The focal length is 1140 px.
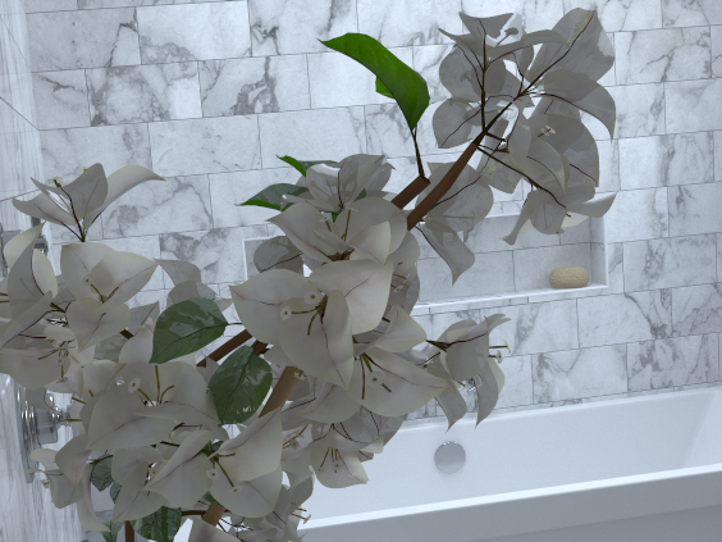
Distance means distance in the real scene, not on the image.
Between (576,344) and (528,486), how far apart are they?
0.68 m

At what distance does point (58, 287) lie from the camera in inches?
23.7

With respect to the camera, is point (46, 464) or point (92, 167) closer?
point (92, 167)

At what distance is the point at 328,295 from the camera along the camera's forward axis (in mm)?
511

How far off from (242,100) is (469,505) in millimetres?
2465

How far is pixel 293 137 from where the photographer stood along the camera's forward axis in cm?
554

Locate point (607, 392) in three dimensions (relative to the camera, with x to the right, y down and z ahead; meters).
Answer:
(1.05, 0.52, 4.88)

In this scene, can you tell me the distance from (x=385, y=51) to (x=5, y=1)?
497cm

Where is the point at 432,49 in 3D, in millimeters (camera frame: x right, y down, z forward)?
(339, -1064, 5565)

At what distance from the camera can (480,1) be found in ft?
18.4

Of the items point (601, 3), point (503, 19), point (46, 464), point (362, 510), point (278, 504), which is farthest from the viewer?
point (601, 3)

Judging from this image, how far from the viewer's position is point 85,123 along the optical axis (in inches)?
223

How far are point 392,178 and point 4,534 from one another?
2568 mm

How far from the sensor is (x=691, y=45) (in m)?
5.41

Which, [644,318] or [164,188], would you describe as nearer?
[644,318]

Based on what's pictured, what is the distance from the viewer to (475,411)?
16.2ft

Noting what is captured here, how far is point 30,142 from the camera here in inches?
204

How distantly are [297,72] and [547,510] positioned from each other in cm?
261

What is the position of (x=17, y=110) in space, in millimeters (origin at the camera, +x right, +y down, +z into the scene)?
(-1507, -702, 4951)

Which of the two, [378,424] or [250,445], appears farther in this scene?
[378,424]

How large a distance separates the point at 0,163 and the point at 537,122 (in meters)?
4.25

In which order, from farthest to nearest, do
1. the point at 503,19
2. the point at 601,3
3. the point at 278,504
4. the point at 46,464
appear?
the point at 601,3, the point at 278,504, the point at 46,464, the point at 503,19

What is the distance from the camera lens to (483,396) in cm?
52
